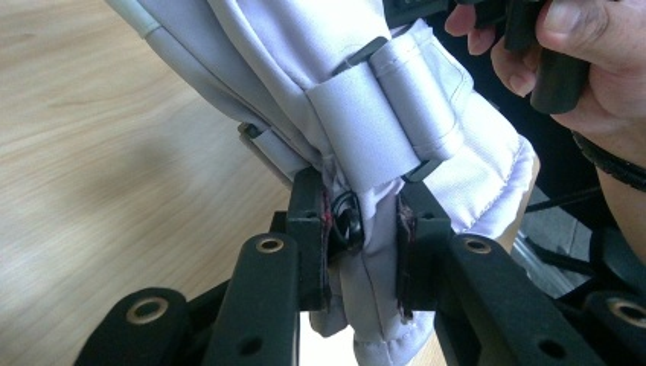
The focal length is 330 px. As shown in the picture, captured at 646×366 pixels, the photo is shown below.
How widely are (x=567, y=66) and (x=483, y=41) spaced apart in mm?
48

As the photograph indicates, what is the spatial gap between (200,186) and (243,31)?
17.5cm

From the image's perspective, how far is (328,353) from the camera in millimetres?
224

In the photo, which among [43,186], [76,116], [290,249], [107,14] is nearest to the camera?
[290,249]

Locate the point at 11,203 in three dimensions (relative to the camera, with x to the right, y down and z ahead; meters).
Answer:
(-0.177, 0.011, 0.187)

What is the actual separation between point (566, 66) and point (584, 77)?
0.015 m

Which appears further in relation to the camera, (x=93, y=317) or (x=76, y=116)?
(x=76, y=116)

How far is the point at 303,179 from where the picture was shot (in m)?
0.099

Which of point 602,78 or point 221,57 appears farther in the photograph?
point 602,78

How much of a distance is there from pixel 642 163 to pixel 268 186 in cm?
26.6

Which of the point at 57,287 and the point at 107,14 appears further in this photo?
the point at 107,14

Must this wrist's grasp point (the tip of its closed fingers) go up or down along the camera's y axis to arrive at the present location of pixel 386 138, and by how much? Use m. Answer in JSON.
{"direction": "up", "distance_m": 0.019}

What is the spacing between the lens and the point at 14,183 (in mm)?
191

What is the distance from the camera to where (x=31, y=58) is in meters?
0.227

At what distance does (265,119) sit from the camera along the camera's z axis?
0.100 meters

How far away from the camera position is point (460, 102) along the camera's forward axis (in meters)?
0.095

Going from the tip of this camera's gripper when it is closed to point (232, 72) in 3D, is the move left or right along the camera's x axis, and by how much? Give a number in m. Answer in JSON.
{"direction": "left", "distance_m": 0.035}

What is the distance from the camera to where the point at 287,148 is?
106 millimetres

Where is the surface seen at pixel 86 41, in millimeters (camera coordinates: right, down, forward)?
(-180, -107, 249)

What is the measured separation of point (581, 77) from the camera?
0.186 metres

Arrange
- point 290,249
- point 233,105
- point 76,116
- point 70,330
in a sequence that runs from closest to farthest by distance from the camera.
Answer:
point 290,249, point 233,105, point 70,330, point 76,116

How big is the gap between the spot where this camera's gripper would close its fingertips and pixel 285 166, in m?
0.026

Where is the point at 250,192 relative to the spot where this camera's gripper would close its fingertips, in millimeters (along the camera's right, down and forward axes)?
(-65, 0, 139)

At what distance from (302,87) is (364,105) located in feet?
0.056

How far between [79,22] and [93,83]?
59mm

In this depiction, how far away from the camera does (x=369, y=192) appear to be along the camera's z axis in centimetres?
8.8

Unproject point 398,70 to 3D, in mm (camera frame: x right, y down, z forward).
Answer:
(18, -27, 79)
